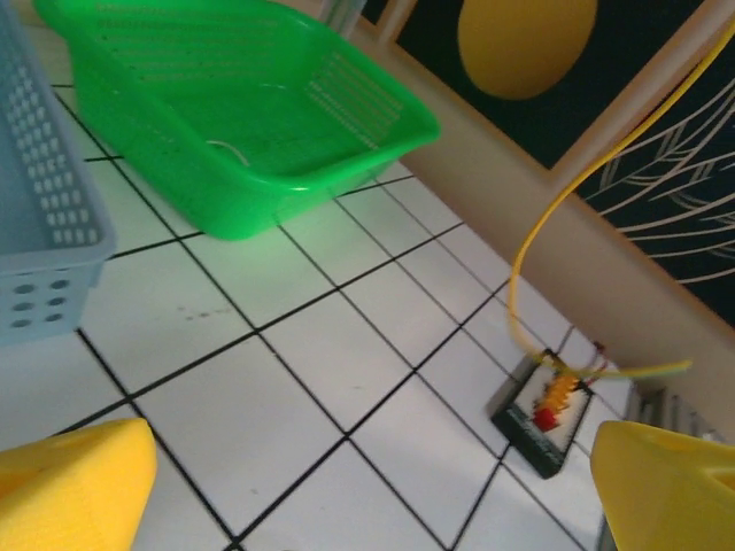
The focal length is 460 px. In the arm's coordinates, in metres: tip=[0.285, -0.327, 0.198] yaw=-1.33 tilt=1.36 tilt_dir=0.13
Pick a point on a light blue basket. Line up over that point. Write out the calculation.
Light blue basket: pixel (57, 235)
Going straight down, the gripper lands: below the image
Gap right in the image ≈ -0.135 m
Gap up in the image ≈ 0.180 m
Image right, in the arm's axes = (cos(yaw), sin(yaw)) = (cos(-1.33), sin(-1.33)) = (0.238, -0.971)
Image up, in the arm's axes = (-sin(yaw), cos(yaw)) = (0.971, 0.238)
Move = gap right · image right + gap up · image up = -0.135 · (0.238, -0.971) + 0.180 · (0.971, 0.238) = (0.143, 0.174) m
Target = tip + move = (0.285, -0.327) + (0.143, 0.174) = (0.428, -0.153) m
Distance to move = √(0.143² + 0.174²) = 0.225 m
Lined up to begin with (within 0.02 m)? 0.225 ≥ 0.02, so no
